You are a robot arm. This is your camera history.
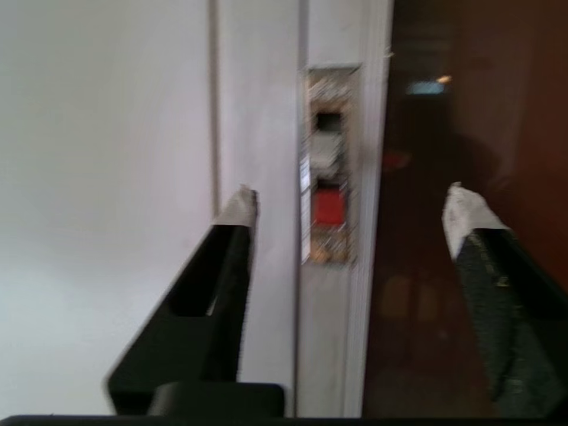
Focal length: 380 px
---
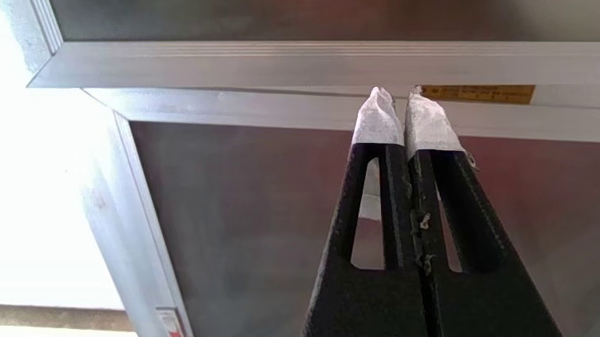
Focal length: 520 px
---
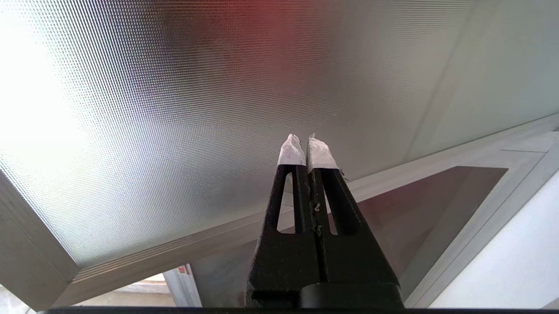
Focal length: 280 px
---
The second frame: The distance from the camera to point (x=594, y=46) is 13.6 in.
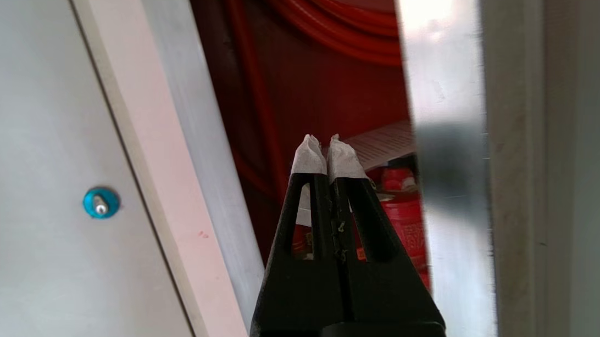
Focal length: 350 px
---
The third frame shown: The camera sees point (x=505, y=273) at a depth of 20.3 in.
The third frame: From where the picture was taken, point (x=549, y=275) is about 17.1 in away.
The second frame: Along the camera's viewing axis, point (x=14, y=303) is 43.6 in out.
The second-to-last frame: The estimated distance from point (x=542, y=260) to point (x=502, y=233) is 3.3 in.
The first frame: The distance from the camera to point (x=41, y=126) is 18.6 in.
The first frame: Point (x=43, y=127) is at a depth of 18.5 in.
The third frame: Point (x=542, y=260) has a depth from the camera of 17.6 in.
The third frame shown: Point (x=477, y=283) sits 23.1 in from the camera.
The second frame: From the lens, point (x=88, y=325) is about 43.2 in away.
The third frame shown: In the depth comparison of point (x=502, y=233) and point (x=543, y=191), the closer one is point (x=543, y=191).
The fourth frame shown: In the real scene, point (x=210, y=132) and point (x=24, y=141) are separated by 14.0 in, point to point.
